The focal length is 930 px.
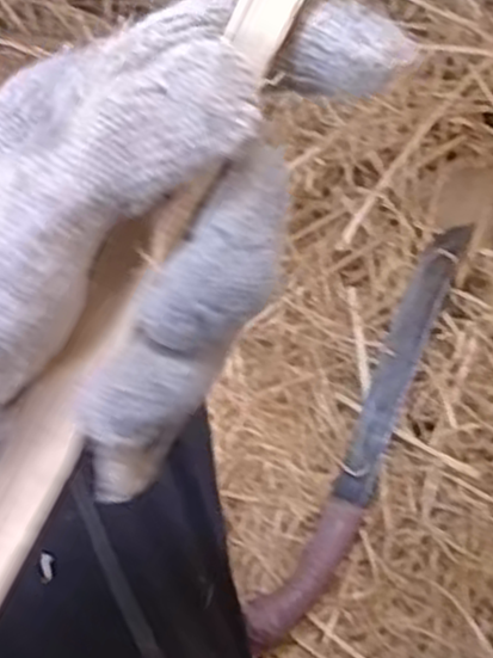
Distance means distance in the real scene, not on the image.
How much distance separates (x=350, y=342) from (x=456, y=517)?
0.600 feet

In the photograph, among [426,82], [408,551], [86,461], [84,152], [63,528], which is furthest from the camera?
[426,82]

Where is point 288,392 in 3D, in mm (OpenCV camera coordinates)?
(38, 58, 855)

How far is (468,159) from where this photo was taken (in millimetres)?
922

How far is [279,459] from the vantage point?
82.6cm

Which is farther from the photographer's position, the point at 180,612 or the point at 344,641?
the point at 344,641

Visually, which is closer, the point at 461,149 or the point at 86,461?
the point at 86,461

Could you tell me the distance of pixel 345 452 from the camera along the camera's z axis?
2.690 ft

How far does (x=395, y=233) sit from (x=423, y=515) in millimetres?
267

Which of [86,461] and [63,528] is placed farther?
[63,528]

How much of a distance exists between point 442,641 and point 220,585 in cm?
37.2

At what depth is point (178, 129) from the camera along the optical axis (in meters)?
0.197

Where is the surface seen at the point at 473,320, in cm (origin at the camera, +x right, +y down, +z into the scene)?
(20.4, -0.8, 84.7)

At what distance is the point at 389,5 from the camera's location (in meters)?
0.964

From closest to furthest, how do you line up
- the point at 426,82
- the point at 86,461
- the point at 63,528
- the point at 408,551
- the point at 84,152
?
the point at 84,152 < the point at 86,461 < the point at 63,528 < the point at 408,551 < the point at 426,82

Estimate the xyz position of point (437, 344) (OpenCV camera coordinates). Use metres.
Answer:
(0.172, 0.014, 0.848)

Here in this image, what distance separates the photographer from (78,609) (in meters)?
0.460

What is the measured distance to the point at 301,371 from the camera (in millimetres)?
862

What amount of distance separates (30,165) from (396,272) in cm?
71.7

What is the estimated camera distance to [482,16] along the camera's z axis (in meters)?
0.935

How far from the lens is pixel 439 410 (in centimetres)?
82.1

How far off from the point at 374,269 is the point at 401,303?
44 mm

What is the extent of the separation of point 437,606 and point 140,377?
2.119 feet
